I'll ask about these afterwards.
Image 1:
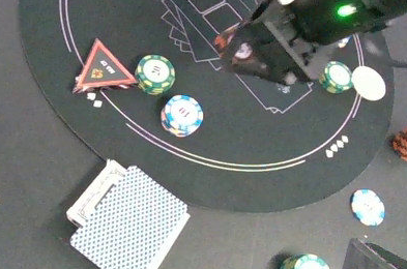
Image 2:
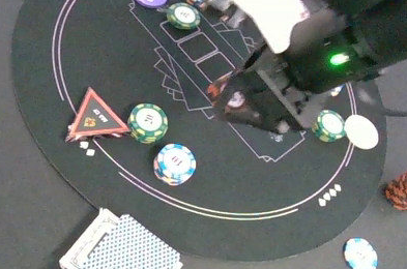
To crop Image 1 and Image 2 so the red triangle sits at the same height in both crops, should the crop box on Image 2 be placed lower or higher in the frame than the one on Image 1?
Lower
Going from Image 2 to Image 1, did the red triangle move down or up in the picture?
Up
